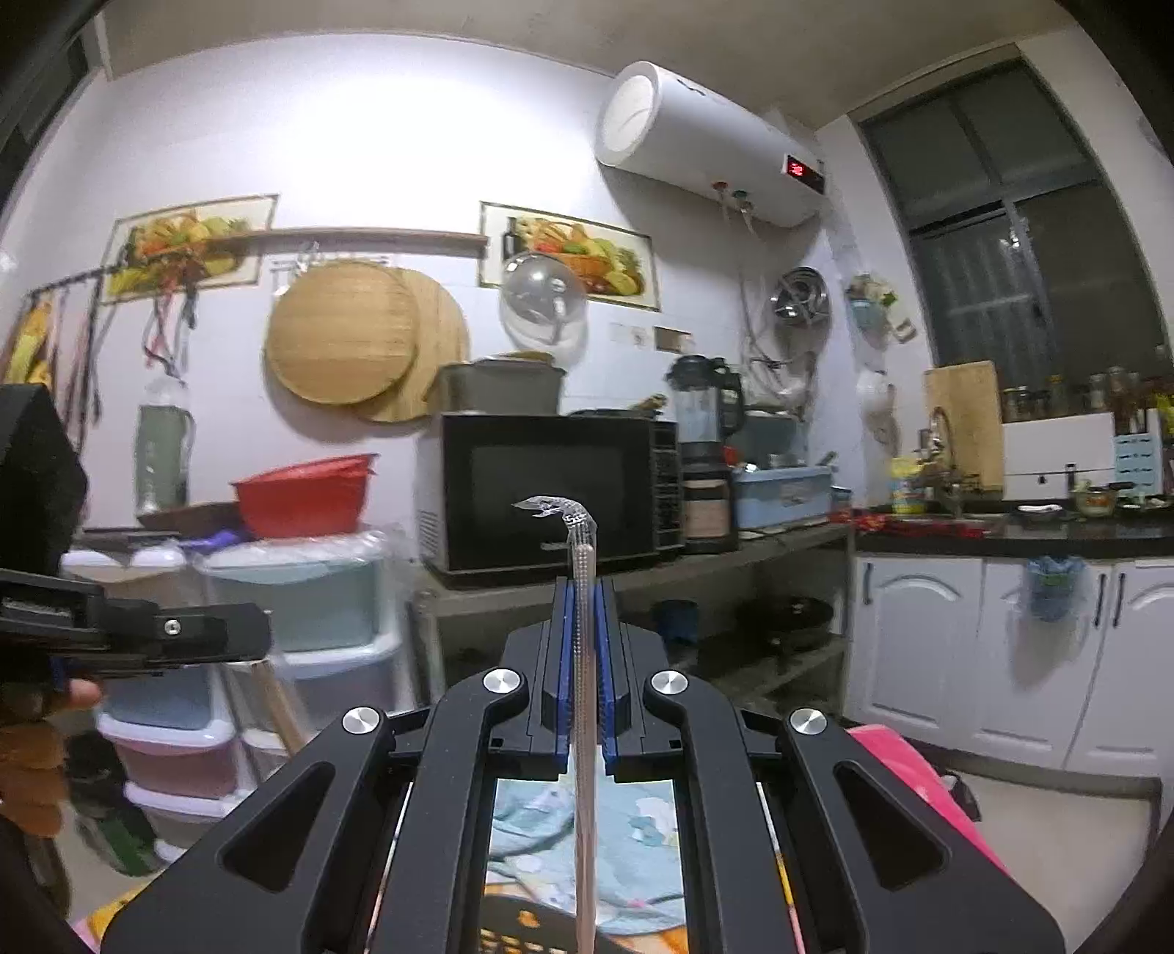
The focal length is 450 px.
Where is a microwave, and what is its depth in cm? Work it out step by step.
Position in the image: (478, 465)
Edges: (548, 416), (548, 575)
Span in the image = 575 - 416 = 159 px
Actual span ~ 27.2 cm
Distance from the camera = focal length * actual span / span in the image = 450 * 27.2 / 159 = 77.0 cm
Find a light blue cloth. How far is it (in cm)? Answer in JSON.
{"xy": [532, 846], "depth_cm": 32.7}
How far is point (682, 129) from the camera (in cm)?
102.7
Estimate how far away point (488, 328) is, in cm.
111.0
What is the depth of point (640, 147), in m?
1.078
